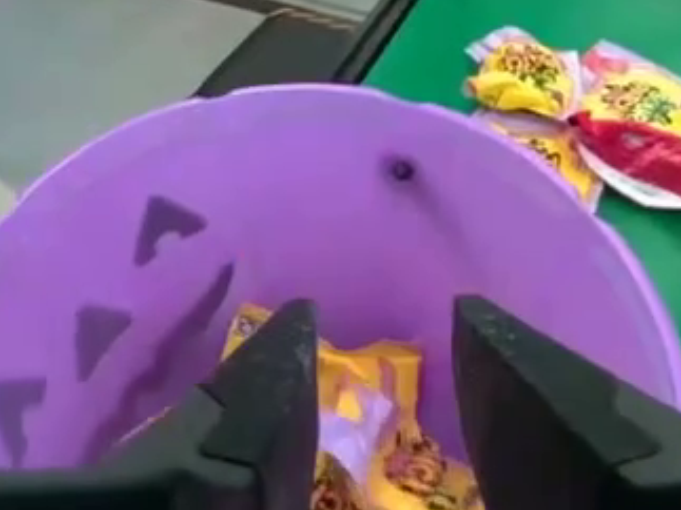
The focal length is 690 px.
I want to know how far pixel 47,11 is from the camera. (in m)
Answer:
~1.843 m
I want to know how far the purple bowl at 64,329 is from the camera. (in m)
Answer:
~0.210 m
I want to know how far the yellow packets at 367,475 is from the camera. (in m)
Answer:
~0.209 m
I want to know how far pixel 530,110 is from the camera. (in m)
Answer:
~0.383 m
